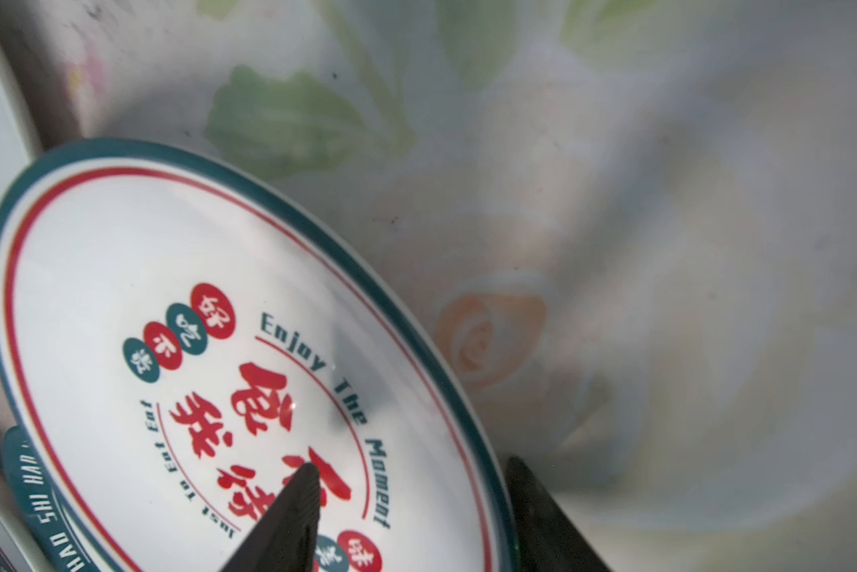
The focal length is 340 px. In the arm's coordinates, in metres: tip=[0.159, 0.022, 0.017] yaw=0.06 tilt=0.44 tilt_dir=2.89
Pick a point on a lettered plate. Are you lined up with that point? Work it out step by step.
Lettered plate: pixel (211, 353)
Going straight down, the gripper lands at: (402, 474)
Gap right in the picture ≈ -0.070 m
Gap up in the picture ≈ 0.020 m
Picture right, in the arm's axes = (cos(yaw), sin(yaw)) = (cos(0.06), sin(0.06)) = (0.998, 0.060)
Picture up, in the arm's axes = (-sin(yaw), cos(yaw)) = (-0.060, 0.998)
Move = gap right × picture right + gap up × picture up = -0.070 × (0.998, 0.060) + 0.020 × (-0.060, 0.998) = (-0.071, 0.016) m
Goal = tip + move = (0.159, 0.022) + (-0.071, 0.016) = (0.088, 0.038) m
Distance to move = √((-0.071)² + 0.016²) = 0.073 m
Lined up (within 0.02 m)? 0.073 ≥ 0.02, so no
